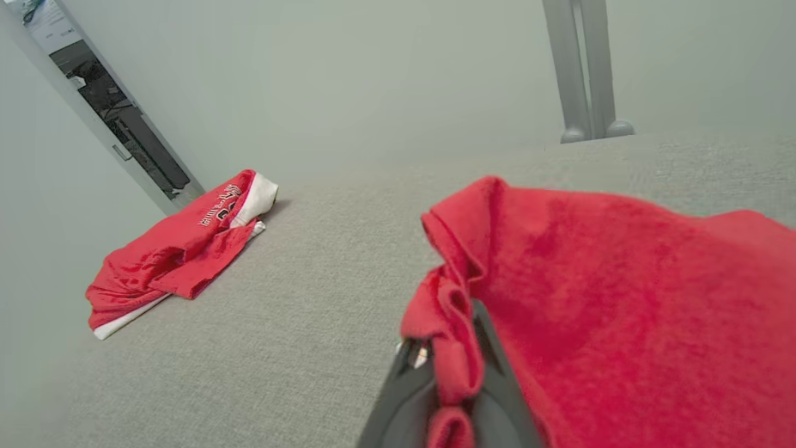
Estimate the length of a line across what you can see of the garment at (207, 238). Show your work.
True span: about 22.3 cm
Opposite edges: (91, 315), (275, 195)
Span in the image = sqrt((275 - 91)^2 + (315 - 195)^2) = 220 px
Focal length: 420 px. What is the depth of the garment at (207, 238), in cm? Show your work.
Distance = focal length * true span / span in the image = 420 * 22.3 / 220 = 42.6 cm
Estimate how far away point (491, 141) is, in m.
0.738
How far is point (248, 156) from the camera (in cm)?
99.8
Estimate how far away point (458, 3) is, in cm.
60.7
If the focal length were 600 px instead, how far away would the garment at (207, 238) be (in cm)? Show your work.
Distance = focal length * true span / span in the image = 600 * 22.3 / 220 = 60.8 cm
